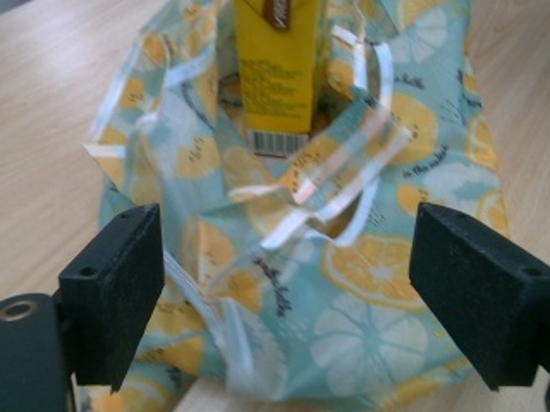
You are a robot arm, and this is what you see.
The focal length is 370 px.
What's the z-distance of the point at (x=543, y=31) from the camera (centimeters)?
~33.0 cm
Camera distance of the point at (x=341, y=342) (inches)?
~6.0 in
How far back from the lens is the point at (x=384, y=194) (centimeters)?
~19.8 cm
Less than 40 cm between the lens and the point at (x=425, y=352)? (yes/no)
yes
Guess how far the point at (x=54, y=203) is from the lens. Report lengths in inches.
~9.1 in
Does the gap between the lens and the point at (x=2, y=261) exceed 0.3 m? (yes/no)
no
